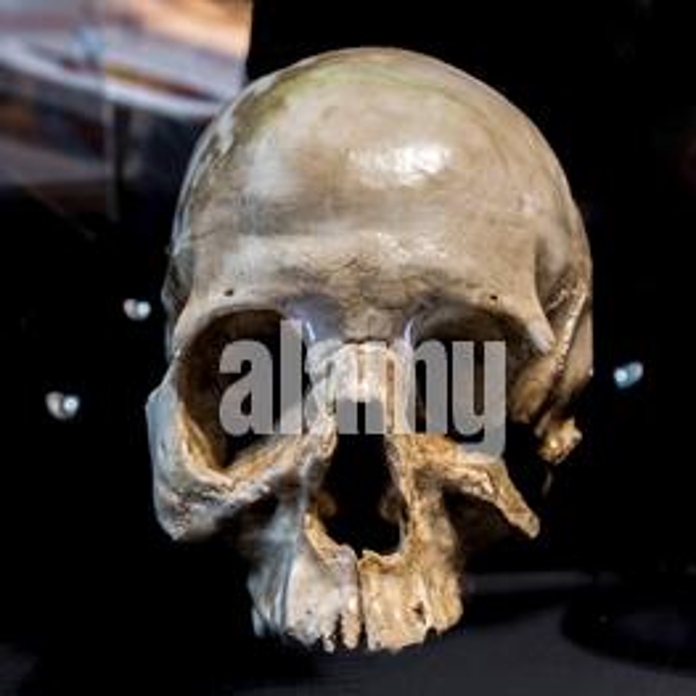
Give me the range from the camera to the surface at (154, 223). Roughly 88.1 centimeters
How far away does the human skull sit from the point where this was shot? Roughly 64.1 centimeters
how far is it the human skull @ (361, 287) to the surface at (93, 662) Roughly 15.5 centimeters
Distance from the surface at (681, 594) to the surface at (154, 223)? Roughly 27.7 centimeters
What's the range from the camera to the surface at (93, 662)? Roughly 69.6 centimeters
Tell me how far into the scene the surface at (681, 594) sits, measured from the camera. Roughly 74.1 centimeters
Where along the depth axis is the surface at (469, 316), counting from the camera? Roughly 65.6 centimeters
